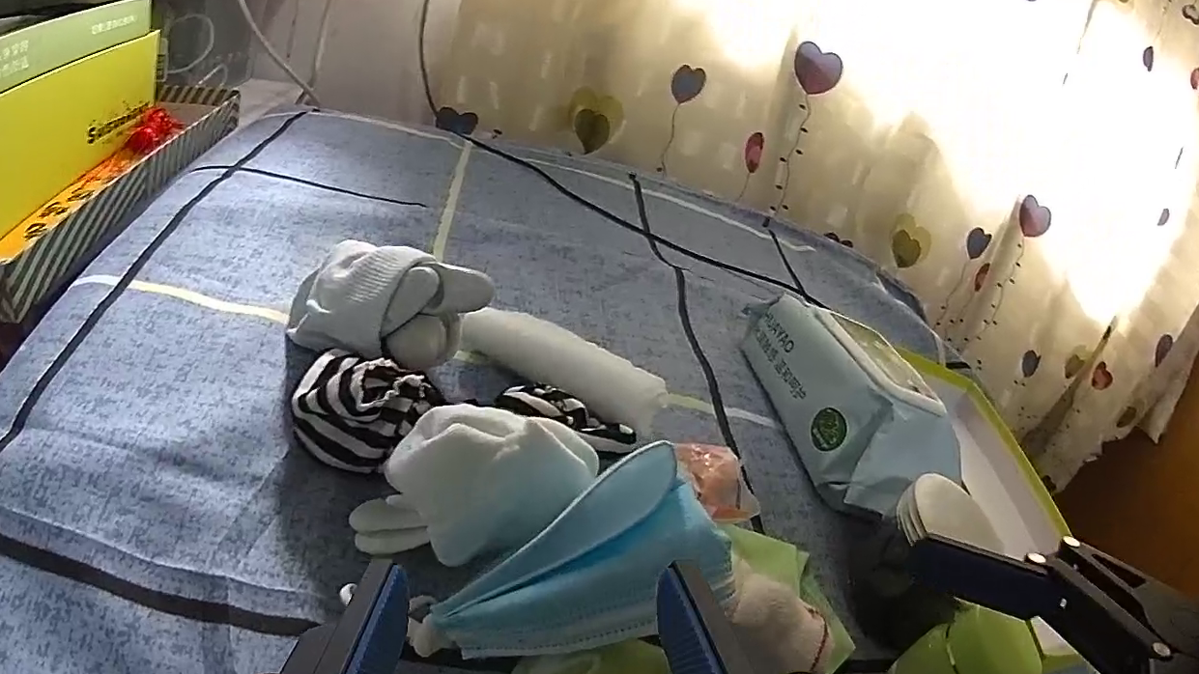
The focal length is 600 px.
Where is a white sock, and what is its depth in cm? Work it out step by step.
Pixel: (494, 470)
Endpoints: (384, 474), (573, 502)
Apparent span = √((573 − 384)² + (502 − 474)²) = 191 px
Actual span ≈ 5.5 cm
Depth = focal length × actual span ÷ apparent span = 600 × 5.5 ÷ 191 = 17.3 cm
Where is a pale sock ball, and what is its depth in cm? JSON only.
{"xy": [378, 296], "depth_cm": 23.6}
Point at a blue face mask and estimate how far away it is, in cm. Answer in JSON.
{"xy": [581, 567], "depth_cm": 15.6}
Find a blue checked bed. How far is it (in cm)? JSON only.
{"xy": [146, 451], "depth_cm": 19.2}
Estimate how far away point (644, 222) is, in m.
0.509
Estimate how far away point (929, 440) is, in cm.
27.2
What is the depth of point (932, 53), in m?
0.494
